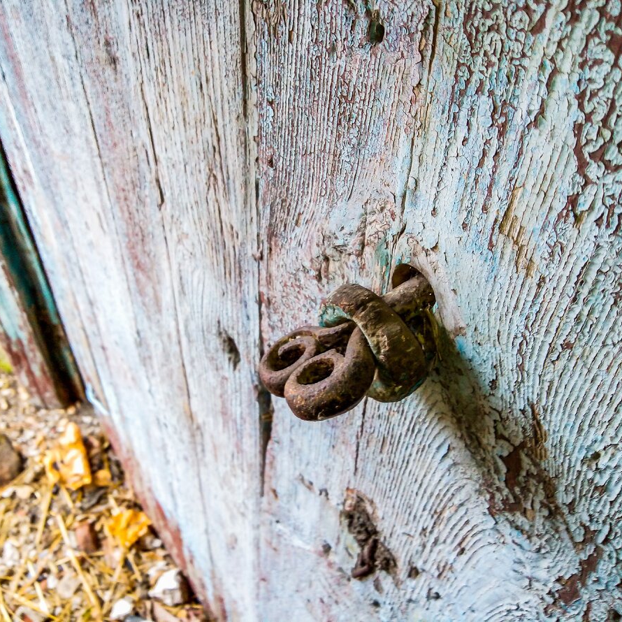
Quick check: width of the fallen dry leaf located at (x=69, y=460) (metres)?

around 0.059 metres

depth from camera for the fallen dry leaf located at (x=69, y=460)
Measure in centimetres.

around 88.9 centimetres

